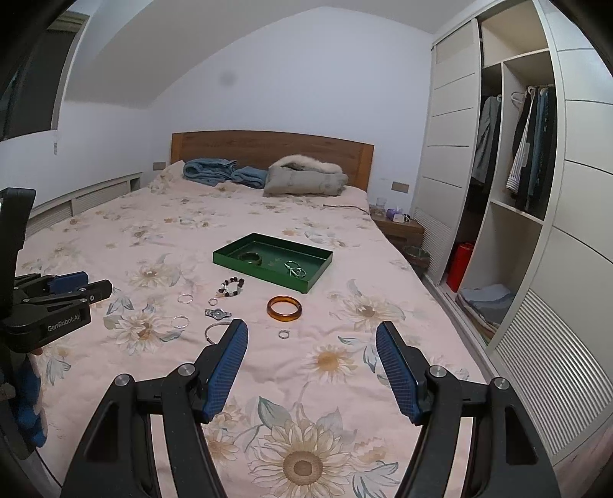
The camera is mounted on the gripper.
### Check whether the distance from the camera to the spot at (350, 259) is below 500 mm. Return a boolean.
false

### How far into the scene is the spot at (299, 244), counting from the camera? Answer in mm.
It's about 778 mm away.

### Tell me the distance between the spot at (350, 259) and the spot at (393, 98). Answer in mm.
I get 1794 mm.

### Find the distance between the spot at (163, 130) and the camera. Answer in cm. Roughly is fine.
About 174 cm from the camera.

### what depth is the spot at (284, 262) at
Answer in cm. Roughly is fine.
Maybe 71 cm.

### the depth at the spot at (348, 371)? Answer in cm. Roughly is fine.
Around 36 cm.

